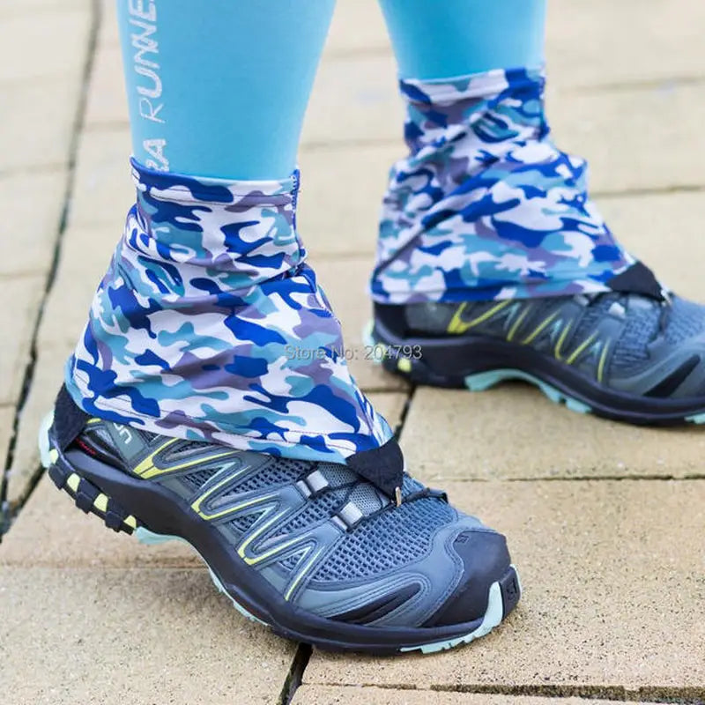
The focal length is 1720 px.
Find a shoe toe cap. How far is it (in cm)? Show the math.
Position in the image: (474, 576)
Opposite edges: (450, 625), (495, 531)
Apparent span = sqrt((495 - 450)^2 + (625 - 531)^2) = 104 px
True span ≈ 5.3 cm
Depth = focal length * true span / apparent span = 1720 * 5.3 / 104 = 87.7 cm
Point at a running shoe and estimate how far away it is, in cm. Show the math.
Position in the image: (293, 536)
Opposite edges: (40, 444), (508, 610)
Apparent span = sqrt((508 - 40)^2 + (610 - 444)^2) = 497 px
True span ≈ 25.8 cm
Depth = focal length * true span / apparent span = 1720 * 25.8 / 497 = 89.3 cm
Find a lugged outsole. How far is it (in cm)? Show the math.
Position in the image: (152, 538)
Opposite edges: (42, 464), (493, 627)
Apparent span = sqrt((493 - 42)^2 + (627 - 464)^2) = 480 px
True span ≈ 25.6 cm
Depth = focal length * true span / apparent span = 1720 * 25.6 / 480 = 91.7 cm
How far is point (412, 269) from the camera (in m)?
1.121
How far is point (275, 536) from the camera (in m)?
0.887
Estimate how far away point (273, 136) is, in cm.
85.4
